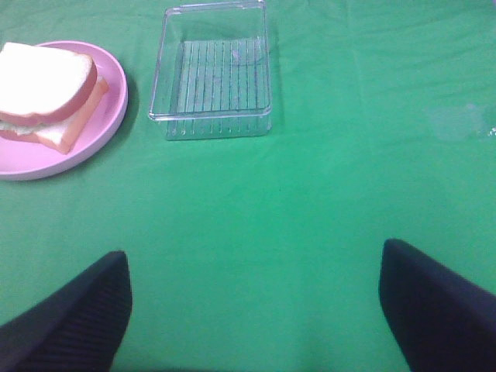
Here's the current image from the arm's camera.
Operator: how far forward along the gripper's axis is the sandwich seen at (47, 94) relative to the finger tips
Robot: Around 334 mm
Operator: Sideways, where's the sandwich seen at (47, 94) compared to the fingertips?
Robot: 213 mm left
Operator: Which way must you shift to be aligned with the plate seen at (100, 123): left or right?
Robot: Left
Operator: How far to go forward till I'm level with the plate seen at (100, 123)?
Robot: Around 340 mm
